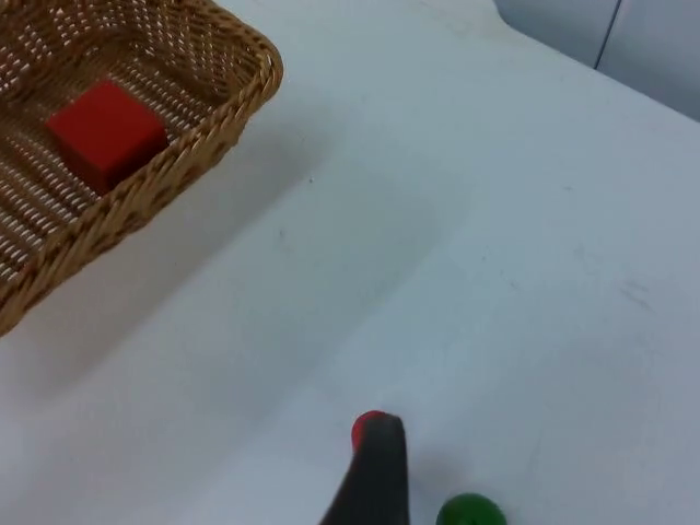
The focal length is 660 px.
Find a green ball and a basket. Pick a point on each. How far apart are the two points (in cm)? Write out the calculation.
Green ball: at (467, 509), depth ≈ 39.3 cm
Basket: at (186, 57), depth ≈ 56.1 cm
Offset in the image plane ≈ 38.1 cm
Depth offset = 56.1 − 39.3 = 16.8 cm
Straight-line distance = √(offset in the image plane² + depth offset²) = √(38.1² + 16.8²) = 41.6 cm
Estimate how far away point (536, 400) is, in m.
0.466
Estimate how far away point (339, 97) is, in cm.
62.5
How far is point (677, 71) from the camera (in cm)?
62.3
